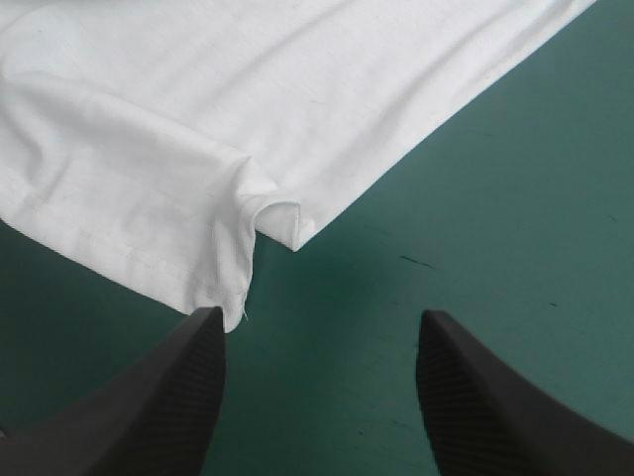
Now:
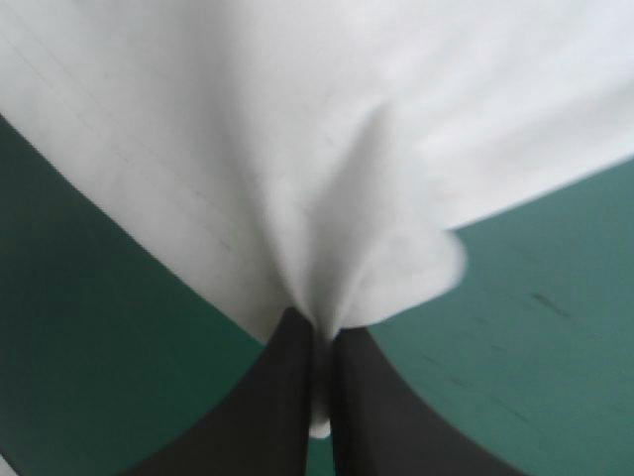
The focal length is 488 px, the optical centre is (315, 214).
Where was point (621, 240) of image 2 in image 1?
[451, 211]
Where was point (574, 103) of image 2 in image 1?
[376, 136]
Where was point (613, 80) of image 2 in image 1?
[392, 117]
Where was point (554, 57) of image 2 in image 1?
[353, 115]
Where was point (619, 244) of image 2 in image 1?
[451, 214]
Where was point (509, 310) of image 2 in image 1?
[401, 282]
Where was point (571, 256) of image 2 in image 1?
[423, 231]
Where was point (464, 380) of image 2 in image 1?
[392, 346]
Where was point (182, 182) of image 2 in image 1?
[161, 248]
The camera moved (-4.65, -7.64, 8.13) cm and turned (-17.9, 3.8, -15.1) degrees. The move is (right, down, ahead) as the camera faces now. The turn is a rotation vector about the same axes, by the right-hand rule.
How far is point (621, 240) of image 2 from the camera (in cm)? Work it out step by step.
In image 1: (451, 211)
Lens distortion: small
Corrected for the turn = (451, 211) rotated by (17.9, -3.8, 15.1) degrees = (438, 90)
Disparity in x = 438 - 621 = -183 px
Pixels from centre = 438 - 315 = 123 px
Depth = (focal length * move right - pixels from centre * move ahead) / disparity = (488 * (-4.65) - 123 * 8.13) / (-183) = (-2269.2 - 999.99) / (-183) = -3269.19 / (-183) = 17.9 cm
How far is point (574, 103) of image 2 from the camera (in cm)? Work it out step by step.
In image 1: (376, 136)
Lens distortion: small
Corrected for the turn = (376, 136) rotated by (17.9, -3.8, 15.1) degrees = (389, -14)
Disparity in x = 389 - 574 = -185 px
Pixels from centre = 389 - 315 = 74 px
Depth = (focal length * move right - pixels from centre * move ahead) / disparity = (488 * (-4.65) - 74 * 8.13) / (-185) = (-2269.2 - 601.62) / (-185) = -2870.82 / (-185) = 15.5 cm
